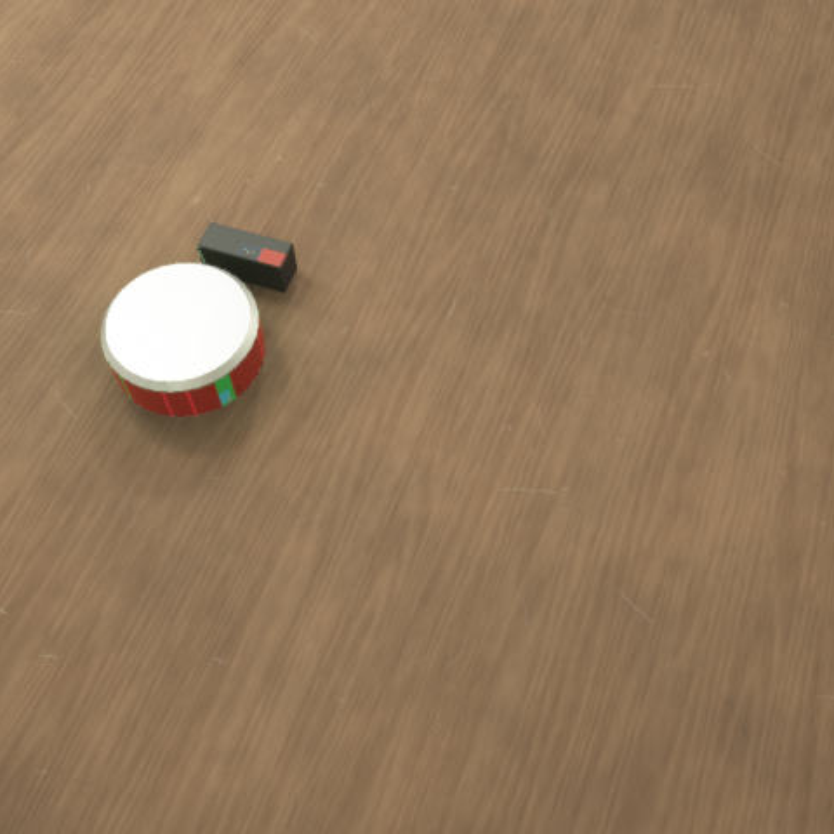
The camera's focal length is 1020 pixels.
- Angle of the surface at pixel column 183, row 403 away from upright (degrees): 0
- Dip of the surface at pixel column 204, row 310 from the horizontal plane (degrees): 0
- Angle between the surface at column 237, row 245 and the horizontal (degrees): 2
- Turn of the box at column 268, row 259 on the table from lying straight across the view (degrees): 18
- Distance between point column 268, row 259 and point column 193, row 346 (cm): 8
